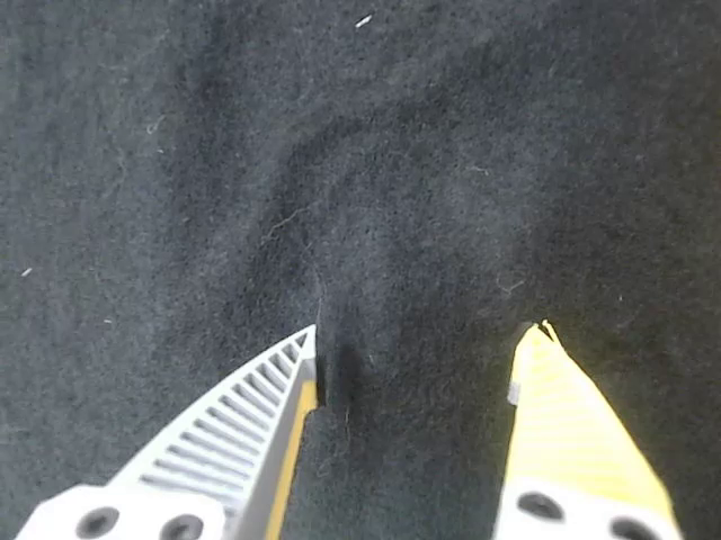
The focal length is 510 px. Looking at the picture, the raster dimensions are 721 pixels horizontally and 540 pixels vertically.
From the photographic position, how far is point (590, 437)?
0.094m

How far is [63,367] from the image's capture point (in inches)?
5.71

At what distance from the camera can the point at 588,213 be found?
131 mm

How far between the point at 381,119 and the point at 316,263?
0.042 m

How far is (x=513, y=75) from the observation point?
132 mm

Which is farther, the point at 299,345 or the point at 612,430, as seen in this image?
the point at 299,345

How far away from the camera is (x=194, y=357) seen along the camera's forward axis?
0.463 ft

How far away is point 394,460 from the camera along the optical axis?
0.449 ft

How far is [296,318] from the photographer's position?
13.8 cm

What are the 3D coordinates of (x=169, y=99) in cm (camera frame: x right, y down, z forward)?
(-4.8, -4.5, 13.9)

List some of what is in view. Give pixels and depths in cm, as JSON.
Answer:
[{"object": "counter", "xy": [451, 169], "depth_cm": 13.4}]

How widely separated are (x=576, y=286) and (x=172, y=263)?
10.7 cm

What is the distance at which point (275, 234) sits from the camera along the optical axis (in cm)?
13.8

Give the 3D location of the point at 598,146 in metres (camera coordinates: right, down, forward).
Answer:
(0.063, -0.030, 0.130)

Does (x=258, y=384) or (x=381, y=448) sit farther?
(x=381, y=448)

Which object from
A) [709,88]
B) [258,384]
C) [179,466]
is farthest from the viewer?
[709,88]

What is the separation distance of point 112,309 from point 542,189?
0.120 m
